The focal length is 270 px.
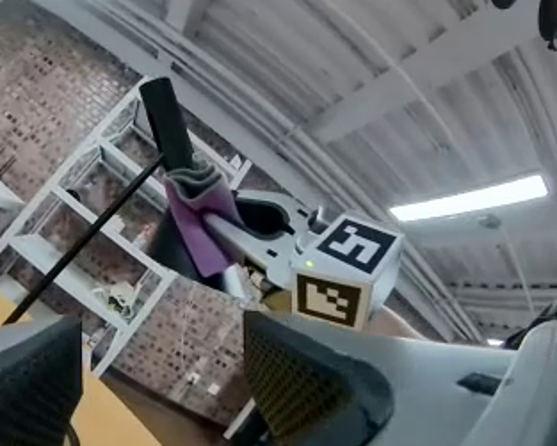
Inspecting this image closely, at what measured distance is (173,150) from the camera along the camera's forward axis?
0.297m

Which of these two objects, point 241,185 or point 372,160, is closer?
point 241,185

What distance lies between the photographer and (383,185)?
3101mm

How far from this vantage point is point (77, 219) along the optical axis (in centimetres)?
168.4

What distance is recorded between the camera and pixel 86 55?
1719 mm

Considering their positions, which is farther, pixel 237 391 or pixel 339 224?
pixel 237 391

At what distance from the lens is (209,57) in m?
1.841

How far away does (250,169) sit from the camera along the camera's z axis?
101.06 inches

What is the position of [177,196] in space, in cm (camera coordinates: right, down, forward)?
(-10.3, -2.6, 26.6)

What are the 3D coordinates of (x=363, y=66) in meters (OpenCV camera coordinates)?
(0.720, -1.131, 1.928)

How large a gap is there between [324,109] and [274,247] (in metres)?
2.463

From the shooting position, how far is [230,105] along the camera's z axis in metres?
2.256

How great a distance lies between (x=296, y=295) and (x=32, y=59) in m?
2.877

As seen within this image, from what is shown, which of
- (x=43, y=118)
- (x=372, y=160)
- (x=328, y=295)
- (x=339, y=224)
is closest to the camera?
(x=328, y=295)

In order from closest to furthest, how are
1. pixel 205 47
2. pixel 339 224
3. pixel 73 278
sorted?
pixel 339 224 < pixel 73 278 < pixel 205 47

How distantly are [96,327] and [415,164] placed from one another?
3123 mm

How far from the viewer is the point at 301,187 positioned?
2.884 meters

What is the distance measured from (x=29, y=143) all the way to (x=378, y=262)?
248.1 cm

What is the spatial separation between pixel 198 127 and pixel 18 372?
8.256 feet

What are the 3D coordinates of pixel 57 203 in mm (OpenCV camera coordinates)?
(-1614, -94, 1546)

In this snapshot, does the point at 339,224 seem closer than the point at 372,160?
Yes

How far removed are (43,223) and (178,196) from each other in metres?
2.004

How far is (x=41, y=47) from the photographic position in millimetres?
1462
